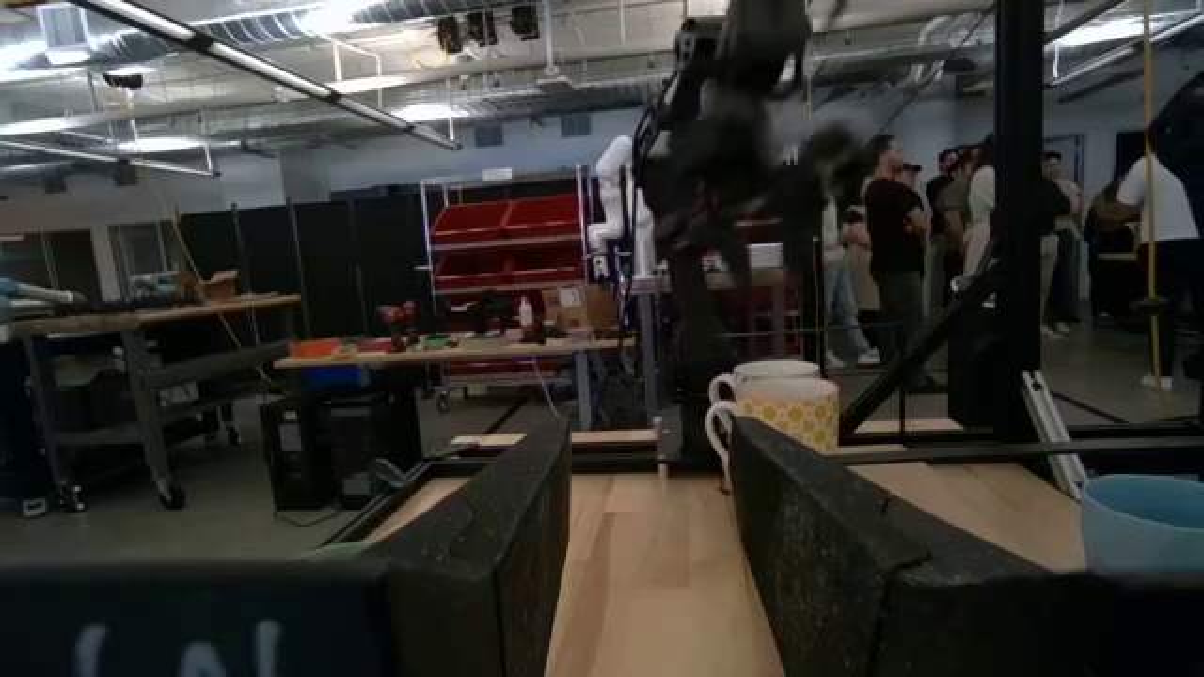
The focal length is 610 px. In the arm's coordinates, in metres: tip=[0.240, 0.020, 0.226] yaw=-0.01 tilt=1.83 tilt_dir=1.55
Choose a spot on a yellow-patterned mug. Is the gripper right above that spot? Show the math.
Yellow-patterned mug: pixel (791, 412)
Spot straight below the gripper: below the picture
Error right in the picture ≈ 0.140 m
Error up in the picture ≈ 0.396 m
Picture right, in the arm's axes = (cos(yaw), sin(yaw)) = (cos(-0.01), sin(-0.01)) = (1.000, -0.010)
Picture up, in the arm's axes = (-sin(yaw), cos(yaw)) = (0.010, 1.000)
Move = error right × picture right + error up × picture up = 0.140 × (1.000, -0.010) + 0.396 × (0.010, 1.000) = (0.144, 0.395) m
New position = tip + move = (0.240, 0.020) + (0.144, 0.395) = (0.384, 0.415) m
Distance to move = √(0.144² + 0.395²) = 0.420 m
Lined up (within 0.02 m)? 0.420 ≥ 0.02, so no
